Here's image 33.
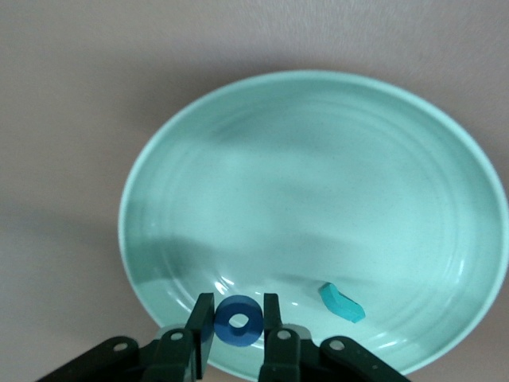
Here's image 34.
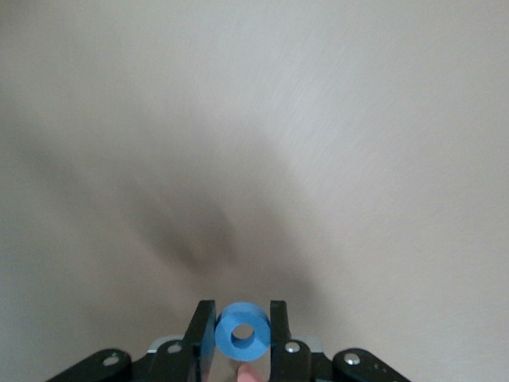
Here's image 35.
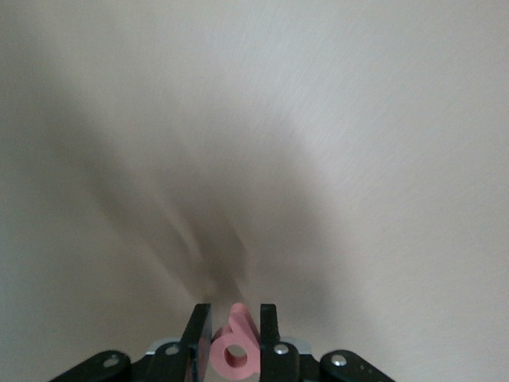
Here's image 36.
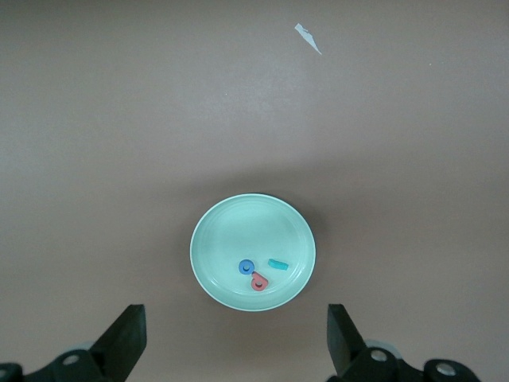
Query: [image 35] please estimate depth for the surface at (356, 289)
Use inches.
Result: 7.0 inches
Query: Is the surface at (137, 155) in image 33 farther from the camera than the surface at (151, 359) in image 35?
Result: Yes
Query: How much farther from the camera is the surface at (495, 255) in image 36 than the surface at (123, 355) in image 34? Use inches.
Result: 15.5 inches
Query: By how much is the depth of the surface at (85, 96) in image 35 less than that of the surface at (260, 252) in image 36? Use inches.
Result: 13.3 inches
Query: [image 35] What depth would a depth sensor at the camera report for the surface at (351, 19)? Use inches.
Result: 6.2 inches
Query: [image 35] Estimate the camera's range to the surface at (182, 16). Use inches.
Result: 6.3 inches
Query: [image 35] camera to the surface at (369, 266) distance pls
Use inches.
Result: 6.9 inches
